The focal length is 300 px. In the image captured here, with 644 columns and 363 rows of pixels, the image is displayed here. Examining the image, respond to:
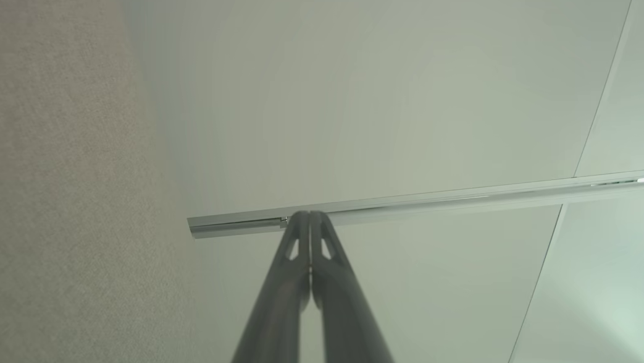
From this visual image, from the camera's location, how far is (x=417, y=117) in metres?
0.58

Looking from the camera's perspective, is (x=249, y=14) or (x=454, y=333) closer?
(x=249, y=14)

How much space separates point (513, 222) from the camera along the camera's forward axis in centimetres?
71.2

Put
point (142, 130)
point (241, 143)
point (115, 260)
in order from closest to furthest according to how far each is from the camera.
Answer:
point (115, 260), point (142, 130), point (241, 143)

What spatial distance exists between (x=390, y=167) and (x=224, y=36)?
0.39m

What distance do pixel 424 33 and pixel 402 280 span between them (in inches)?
22.25

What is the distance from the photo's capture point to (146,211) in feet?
0.93

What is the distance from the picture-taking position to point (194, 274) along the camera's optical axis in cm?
38.7

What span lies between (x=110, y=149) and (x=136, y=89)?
8.9 cm

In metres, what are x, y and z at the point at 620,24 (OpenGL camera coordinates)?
(0.552, 0.291, -0.549)

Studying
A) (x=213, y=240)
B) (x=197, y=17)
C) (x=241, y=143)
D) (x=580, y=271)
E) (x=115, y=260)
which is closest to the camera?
(x=115, y=260)

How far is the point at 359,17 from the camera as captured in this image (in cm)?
50.5

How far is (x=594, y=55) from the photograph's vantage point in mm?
570

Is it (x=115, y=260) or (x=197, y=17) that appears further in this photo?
(x=197, y=17)

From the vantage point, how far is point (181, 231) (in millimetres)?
360

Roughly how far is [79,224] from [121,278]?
60 mm

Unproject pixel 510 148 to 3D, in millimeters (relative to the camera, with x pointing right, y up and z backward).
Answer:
(392, 69, -631)

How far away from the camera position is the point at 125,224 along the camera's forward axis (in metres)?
0.24

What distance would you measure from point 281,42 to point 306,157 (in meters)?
0.21

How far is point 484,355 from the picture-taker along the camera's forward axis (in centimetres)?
94.6

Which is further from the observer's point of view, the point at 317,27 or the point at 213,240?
the point at 213,240

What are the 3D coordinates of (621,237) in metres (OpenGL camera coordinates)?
(0.788, -0.145, -0.765)

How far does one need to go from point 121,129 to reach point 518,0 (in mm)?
634
